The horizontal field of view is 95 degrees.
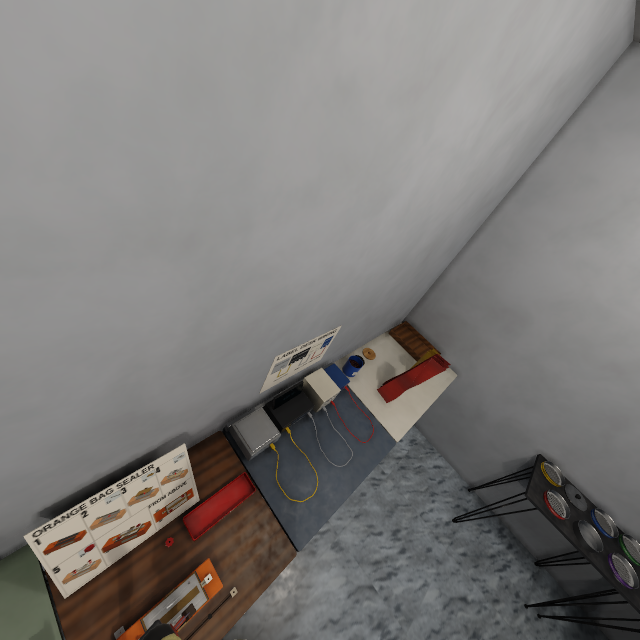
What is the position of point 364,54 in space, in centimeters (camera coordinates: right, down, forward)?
(7.3, -43.8, 47.9)

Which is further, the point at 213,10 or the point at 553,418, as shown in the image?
the point at 553,418

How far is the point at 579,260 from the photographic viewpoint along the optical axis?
159.3cm

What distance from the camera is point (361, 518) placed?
202.0 centimetres

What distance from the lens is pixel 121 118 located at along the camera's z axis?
0.34 meters

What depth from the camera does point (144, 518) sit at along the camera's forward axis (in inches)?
39.09

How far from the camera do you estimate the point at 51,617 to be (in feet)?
2.77

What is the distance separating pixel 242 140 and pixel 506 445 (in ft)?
8.54

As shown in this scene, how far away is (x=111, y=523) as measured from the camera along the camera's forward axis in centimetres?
91.3

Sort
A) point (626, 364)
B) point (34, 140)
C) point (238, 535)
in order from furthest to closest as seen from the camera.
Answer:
point (626, 364) → point (238, 535) → point (34, 140)

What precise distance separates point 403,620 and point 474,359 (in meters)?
1.68

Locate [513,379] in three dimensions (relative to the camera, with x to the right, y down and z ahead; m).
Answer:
(1.338, 0.411, 2.007)

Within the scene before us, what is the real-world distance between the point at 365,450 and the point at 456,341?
1159 millimetres

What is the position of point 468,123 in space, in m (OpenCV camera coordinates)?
(0.438, -0.579, 0.856)

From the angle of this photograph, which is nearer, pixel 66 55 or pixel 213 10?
pixel 66 55

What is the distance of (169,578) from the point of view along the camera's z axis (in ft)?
3.22

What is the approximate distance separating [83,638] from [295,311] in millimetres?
1134

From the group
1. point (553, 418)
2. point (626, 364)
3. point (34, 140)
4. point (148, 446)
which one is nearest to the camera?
point (34, 140)

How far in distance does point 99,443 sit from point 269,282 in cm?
63.7

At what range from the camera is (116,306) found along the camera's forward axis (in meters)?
0.51

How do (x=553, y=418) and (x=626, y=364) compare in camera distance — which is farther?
(x=553, y=418)

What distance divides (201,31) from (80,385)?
638 mm

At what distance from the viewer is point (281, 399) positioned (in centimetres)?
143.8
